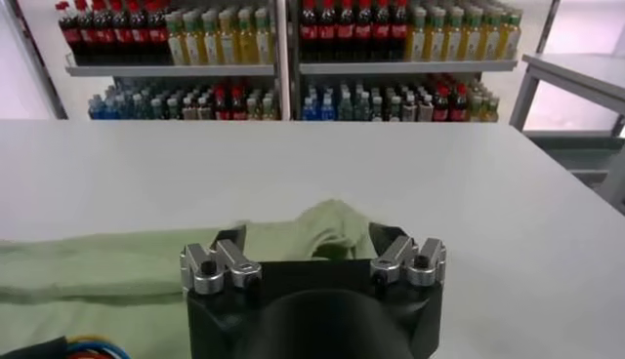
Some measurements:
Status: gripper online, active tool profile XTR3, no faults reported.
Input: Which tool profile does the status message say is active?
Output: XTR3
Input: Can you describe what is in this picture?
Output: A black gripper with metal fittings is over a white table with a crumpled piece of light green cloth on it, and shelves of bottled drinks stand in the background.
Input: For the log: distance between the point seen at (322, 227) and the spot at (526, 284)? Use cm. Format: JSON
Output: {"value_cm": 19.5}
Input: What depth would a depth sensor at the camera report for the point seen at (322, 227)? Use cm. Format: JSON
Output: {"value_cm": 32.8}
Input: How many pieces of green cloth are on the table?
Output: There appears to be one piece of green cloth.
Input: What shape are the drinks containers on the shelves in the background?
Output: They are bottle-shaped, with narrow necks.
